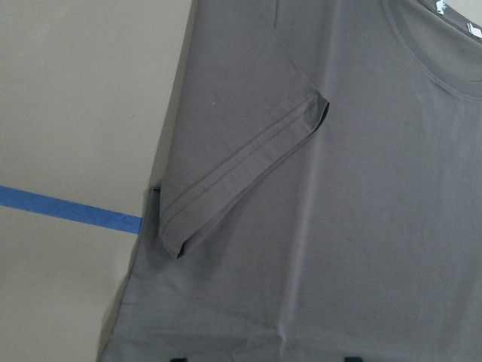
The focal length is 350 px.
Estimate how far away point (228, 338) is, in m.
0.221
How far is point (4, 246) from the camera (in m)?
0.184
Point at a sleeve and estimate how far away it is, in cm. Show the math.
Position in the image: (250, 107)
Endpoints: (175, 121), (298, 146)
Size in pixels = sqrt((298 - 175)**2 + (146 - 121)**2) = 126 px
Actual size ~ 9.4 cm
Distance = focal length * actual size / size in pixels = 350 * 9.4 / 126 = 26.1 cm
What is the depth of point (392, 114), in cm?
31.1
